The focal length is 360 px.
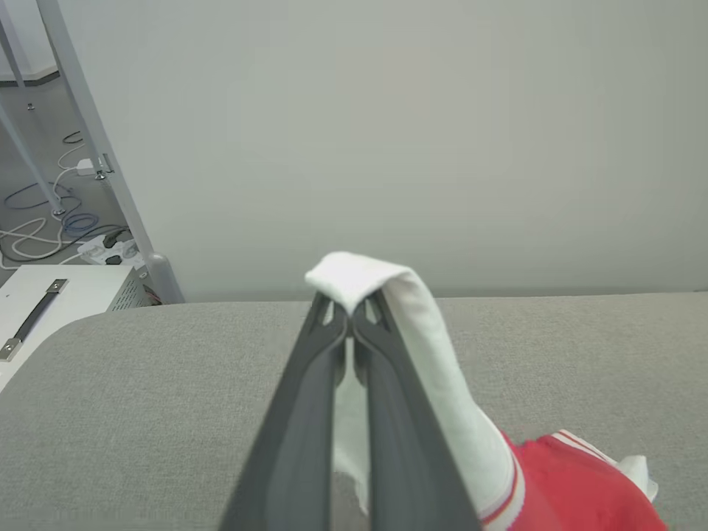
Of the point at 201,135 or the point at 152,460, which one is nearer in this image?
the point at 152,460

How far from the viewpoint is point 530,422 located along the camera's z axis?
35.1 cm

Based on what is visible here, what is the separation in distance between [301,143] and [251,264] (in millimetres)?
277

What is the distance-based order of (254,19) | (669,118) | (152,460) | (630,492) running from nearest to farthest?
(630,492), (152,460), (254,19), (669,118)

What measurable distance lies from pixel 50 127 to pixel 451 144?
2.211 metres

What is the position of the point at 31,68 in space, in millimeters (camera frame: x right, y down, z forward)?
(-2170, -1329, 2169)

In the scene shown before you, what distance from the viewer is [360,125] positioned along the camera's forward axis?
50.9cm

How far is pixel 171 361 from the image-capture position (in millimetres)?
385

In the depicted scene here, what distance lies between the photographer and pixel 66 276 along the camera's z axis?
73.3 cm

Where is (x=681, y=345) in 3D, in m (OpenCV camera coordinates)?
(0.397, 0.097, 0.444)

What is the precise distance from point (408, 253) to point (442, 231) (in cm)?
7.4

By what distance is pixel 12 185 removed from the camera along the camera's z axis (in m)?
1.307

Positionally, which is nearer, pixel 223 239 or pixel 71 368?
pixel 71 368

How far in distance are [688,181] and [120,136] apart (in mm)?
895

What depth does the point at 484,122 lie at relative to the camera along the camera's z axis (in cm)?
50.9

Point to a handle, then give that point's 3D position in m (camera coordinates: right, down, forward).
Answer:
(26, 326), at (-0.613, 0.116, 0.627)

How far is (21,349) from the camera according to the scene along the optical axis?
0.593 meters

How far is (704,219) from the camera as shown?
62.8cm
